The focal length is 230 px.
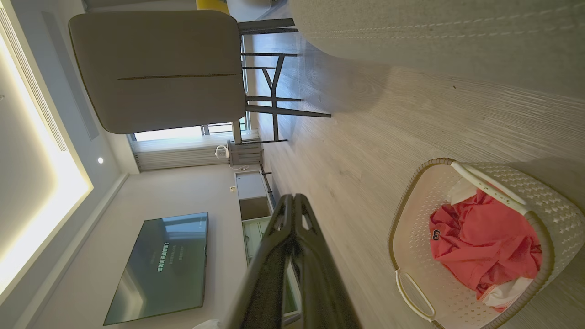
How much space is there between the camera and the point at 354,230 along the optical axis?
3.329 ft

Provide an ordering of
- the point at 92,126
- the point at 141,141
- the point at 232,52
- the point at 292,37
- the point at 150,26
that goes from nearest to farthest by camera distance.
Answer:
the point at 150,26
the point at 232,52
the point at 292,37
the point at 92,126
the point at 141,141

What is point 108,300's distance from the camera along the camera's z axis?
1.990 meters

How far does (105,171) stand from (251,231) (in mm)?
2846

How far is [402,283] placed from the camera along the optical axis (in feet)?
1.603

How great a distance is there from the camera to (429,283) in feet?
1.571

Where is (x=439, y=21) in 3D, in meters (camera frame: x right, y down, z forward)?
(0.107, -0.103, 0.160)

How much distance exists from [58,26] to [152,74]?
10.438ft

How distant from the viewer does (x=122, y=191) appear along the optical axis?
3.425 meters

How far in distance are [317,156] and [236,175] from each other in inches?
76.58

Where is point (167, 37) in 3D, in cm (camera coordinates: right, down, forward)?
(-43.7, -43.9, 78.1)

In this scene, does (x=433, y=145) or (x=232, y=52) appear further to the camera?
(x=232, y=52)

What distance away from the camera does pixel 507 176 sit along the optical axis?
1.249 ft

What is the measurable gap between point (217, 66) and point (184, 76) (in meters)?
0.132

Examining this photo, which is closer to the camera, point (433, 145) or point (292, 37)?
point (433, 145)

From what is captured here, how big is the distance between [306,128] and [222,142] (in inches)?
107.01

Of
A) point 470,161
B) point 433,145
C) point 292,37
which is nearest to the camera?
point 470,161

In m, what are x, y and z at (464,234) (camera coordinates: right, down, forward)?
(0.325, 0.135, 0.418)

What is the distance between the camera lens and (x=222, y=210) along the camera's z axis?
3054 mm

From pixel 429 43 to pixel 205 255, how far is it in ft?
8.340

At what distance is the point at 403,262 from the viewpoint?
51.0cm

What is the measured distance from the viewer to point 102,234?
2667 mm

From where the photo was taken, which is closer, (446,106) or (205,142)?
(446,106)
